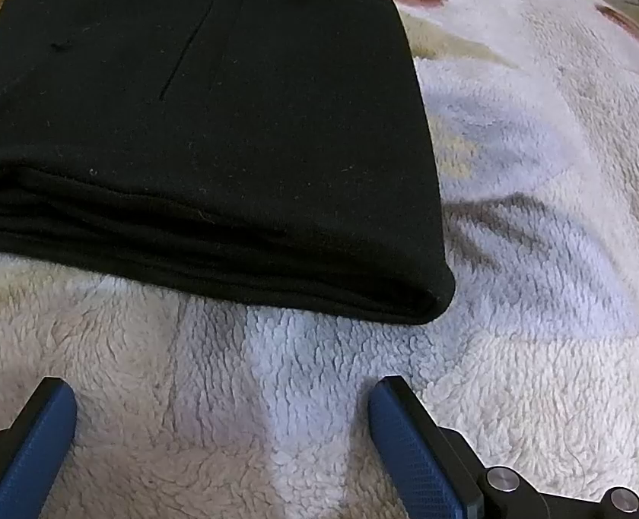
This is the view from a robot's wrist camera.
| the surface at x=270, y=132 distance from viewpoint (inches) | 5.0 |
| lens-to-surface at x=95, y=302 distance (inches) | 4.7 |
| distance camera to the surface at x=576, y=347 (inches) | 4.9 |
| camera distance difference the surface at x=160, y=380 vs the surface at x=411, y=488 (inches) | 0.9 |
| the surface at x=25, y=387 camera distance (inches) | 4.0 |
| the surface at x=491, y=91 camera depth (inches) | 7.8 |
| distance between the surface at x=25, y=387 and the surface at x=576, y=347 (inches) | 6.1 |
